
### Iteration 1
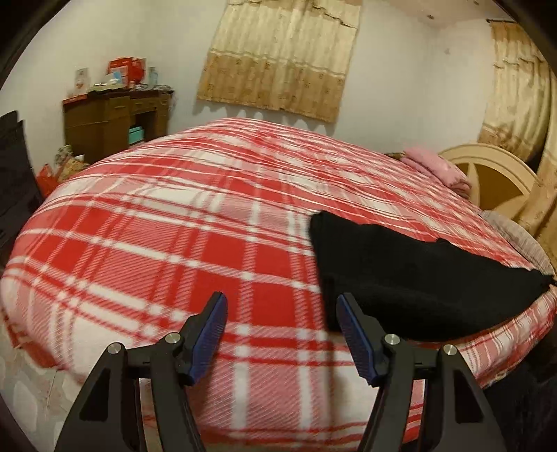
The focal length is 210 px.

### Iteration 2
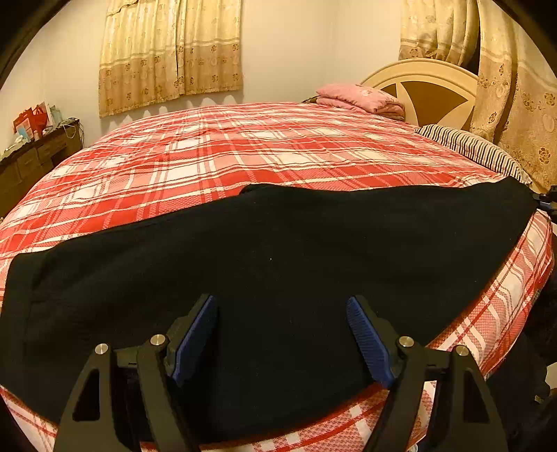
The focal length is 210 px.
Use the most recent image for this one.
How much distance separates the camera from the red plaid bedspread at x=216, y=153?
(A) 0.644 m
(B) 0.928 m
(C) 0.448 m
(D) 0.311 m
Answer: D
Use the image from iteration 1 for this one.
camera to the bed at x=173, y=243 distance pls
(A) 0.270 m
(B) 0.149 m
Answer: B
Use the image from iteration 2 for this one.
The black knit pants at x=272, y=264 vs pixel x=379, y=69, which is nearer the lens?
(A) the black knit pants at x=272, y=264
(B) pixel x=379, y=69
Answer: A
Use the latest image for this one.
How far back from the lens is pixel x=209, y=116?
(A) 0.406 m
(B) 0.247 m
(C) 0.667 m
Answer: C
